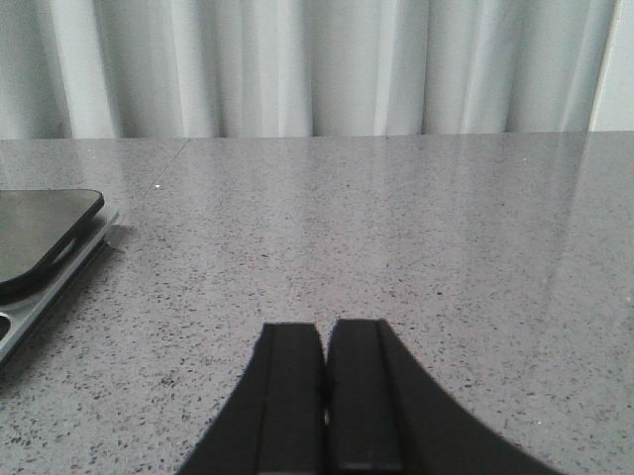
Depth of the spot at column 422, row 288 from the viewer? around 31.8 centimetres
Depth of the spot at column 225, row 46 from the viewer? around 67.3 centimetres
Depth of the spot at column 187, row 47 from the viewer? around 64.4 centimetres
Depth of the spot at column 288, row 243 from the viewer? around 37.9 centimetres
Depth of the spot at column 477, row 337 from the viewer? around 27.1 centimetres
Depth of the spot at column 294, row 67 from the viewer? around 66.0 centimetres
